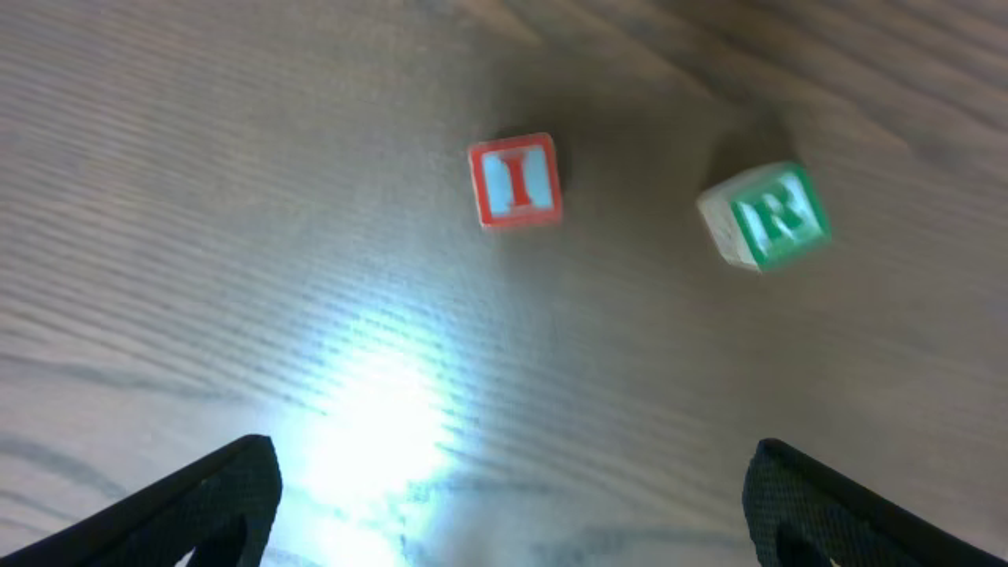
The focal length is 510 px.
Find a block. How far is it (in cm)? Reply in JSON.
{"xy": [512, 163], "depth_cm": 18.1}
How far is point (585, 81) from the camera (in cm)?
20.6
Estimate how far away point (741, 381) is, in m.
0.223
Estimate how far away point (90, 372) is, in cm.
22.6
